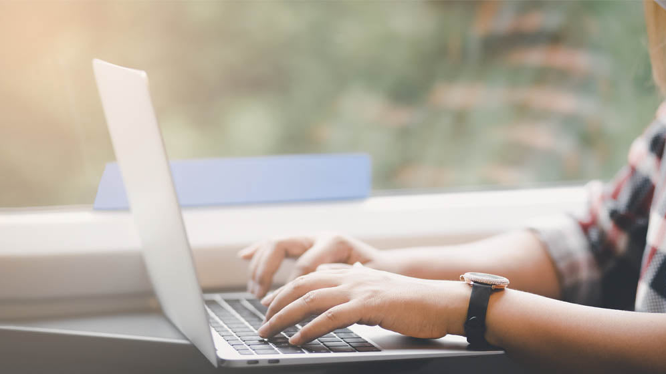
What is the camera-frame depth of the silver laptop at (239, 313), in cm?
122.9
